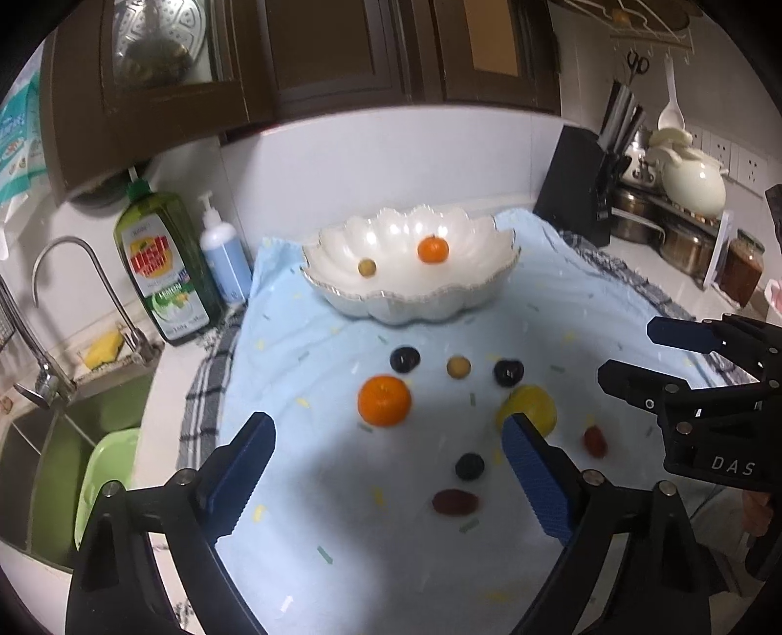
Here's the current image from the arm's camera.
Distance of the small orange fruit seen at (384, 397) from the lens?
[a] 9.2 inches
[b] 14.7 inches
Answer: [a] 9.2 inches
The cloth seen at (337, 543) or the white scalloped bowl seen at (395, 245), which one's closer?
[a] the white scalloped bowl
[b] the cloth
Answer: [b] the cloth
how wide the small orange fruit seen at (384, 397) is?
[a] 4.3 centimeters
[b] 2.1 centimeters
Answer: [a] 4.3 centimeters
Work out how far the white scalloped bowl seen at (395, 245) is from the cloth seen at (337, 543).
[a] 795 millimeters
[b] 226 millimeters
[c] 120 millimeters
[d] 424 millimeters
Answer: [d] 424 millimeters
